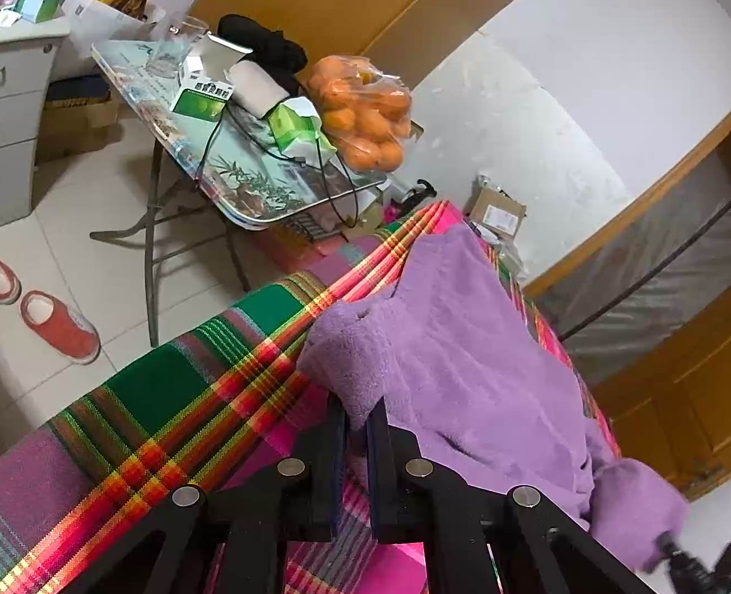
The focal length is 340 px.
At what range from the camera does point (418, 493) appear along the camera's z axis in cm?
6.8

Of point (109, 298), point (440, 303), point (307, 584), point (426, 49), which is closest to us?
point (307, 584)

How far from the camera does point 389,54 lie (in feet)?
2.848

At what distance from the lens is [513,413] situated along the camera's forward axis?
192 millimetres

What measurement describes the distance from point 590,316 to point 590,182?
765 millimetres

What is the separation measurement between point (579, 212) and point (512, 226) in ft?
1.108

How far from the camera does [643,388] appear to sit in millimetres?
1252

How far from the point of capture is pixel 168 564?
40 mm

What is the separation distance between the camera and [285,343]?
0.547 ft

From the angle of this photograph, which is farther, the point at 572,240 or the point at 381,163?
the point at 572,240

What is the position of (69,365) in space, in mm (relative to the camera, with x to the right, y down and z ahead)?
(-690, 150, 564)

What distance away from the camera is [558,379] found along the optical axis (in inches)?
9.69

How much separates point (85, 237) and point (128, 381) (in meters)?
1.009

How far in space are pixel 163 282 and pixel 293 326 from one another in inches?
35.59

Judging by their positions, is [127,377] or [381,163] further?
[381,163]

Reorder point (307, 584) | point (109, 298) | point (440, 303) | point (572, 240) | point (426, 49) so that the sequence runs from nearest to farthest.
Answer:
point (307, 584) → point (440, 303) → point (109, 298) → point (426, 49) → point (572, 240)

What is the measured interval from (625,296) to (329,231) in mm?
1523

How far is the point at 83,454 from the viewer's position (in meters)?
0.075

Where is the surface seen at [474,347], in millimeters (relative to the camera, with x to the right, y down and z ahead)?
(78, 36, 236)

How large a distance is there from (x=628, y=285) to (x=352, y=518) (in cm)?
187.6

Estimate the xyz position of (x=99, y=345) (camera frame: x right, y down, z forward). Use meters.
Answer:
(-0.643, 0.110, 0.639)

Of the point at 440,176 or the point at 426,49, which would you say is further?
the point at 440,176

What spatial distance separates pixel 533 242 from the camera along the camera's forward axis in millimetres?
1302
